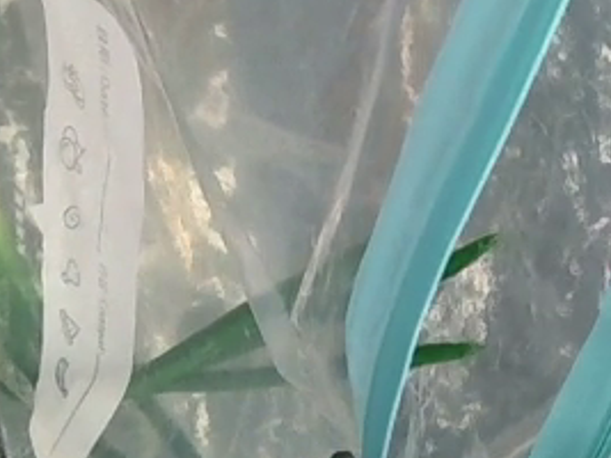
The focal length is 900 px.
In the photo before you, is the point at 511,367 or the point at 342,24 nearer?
the point at 342,24

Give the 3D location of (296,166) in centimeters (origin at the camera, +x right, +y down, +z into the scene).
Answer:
(-0.3, -2.7, 40.8)

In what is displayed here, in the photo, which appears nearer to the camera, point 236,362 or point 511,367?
point 236,362

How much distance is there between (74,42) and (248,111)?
7.9cm

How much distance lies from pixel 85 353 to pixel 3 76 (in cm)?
10.9

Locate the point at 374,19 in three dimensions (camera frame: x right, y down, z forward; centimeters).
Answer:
(3.2, -9.4, 42.1)

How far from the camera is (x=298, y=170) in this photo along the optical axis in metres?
0.409

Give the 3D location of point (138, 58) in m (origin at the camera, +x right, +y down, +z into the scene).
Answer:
(-0.062, -0.063, 0.356)

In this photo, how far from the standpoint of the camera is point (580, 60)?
1.763ft

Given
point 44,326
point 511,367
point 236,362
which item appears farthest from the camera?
point 511,367

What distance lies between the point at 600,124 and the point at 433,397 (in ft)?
0.660

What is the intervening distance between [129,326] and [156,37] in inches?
4.48

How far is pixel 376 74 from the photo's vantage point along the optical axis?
1.401 feet

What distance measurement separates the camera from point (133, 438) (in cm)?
38.3

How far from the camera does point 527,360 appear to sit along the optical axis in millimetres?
554

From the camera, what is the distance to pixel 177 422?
0.394 m

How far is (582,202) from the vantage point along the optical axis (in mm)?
559

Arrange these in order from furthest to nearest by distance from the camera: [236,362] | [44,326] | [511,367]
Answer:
[511,367]
[236,362]
[44,326]

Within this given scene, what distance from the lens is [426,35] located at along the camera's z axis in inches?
17.36

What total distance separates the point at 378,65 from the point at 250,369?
153mm

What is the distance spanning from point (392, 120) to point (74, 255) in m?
0.167

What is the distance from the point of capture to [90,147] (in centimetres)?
35.0
